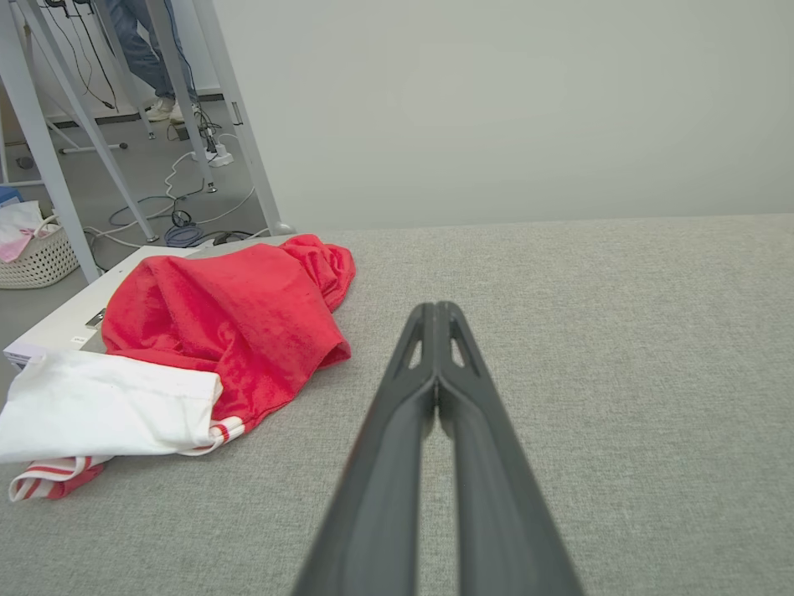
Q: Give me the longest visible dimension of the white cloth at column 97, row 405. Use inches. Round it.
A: 5 inches.
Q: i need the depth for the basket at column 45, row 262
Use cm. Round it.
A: 110 centimetres.
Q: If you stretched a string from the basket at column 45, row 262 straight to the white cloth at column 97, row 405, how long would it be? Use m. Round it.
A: 1.20 metres.
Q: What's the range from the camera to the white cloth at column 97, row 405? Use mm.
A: 242 millimetres.
